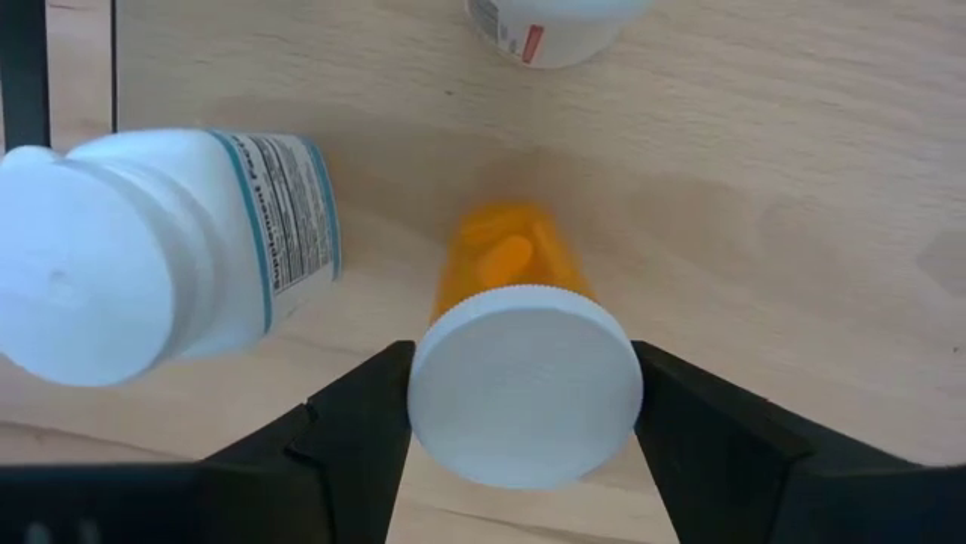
Q1. Determine the physical width of the white round cap at (529, 384). (in cm) Leave out the unit.
A1. 4

